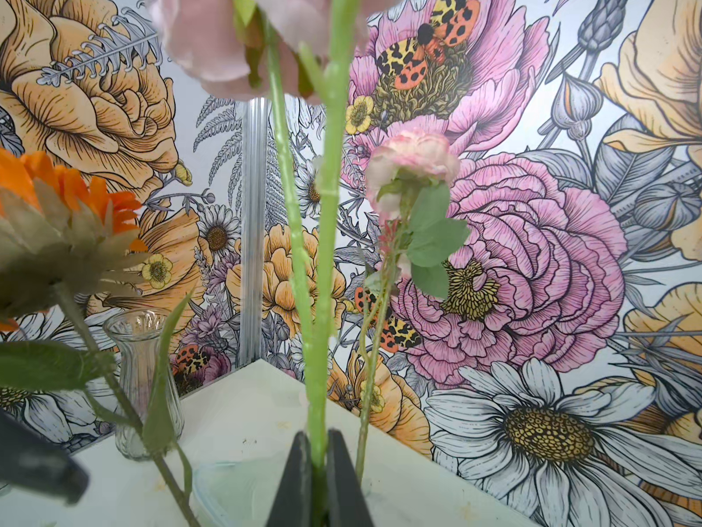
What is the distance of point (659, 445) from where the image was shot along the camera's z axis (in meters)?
0.399

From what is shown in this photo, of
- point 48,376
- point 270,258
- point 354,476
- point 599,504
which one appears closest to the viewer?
point 354,476

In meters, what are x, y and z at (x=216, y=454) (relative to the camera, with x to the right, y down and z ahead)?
(-0.231, 0.305, 0.465)

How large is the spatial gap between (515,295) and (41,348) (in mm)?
516

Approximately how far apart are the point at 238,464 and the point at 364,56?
27.00 inches

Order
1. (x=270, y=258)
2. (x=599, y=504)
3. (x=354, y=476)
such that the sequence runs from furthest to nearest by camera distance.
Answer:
(x=270, y=258)
(x=599, y=504)
(x=354, y=476)

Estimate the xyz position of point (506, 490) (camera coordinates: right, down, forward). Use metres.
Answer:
(0.251, 0.349, 0.496)

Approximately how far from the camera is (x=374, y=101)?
541 millimetres

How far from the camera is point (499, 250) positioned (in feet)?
1.535

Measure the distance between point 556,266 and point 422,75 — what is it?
1.092ft

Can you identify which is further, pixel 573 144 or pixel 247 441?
pixel 247 441

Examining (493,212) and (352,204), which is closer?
(493,212)

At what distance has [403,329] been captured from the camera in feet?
1.842

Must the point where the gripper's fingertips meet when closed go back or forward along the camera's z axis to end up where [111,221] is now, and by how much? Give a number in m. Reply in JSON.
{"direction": "forward", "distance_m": 0.053}

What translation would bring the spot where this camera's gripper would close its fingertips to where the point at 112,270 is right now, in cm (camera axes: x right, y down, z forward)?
(-11.9, -5.2, 5.7)

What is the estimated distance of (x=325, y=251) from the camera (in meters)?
0.077

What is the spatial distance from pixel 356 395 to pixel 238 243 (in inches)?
16.89

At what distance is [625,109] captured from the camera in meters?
0.389

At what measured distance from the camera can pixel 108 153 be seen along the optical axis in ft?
1.455

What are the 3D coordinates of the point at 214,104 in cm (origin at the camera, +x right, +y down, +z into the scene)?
(-27.8, -29.8, 58.1)

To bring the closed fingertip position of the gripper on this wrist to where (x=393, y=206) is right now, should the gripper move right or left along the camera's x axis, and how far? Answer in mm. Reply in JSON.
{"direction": "right", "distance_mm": 47}

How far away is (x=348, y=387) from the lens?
2.113ft

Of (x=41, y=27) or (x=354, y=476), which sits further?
(x=41, y=27)

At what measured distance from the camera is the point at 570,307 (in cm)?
43.2

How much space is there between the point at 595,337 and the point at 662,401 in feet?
0.294

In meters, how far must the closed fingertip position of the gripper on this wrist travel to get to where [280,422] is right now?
0.540

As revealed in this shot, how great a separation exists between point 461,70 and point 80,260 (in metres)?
0.517
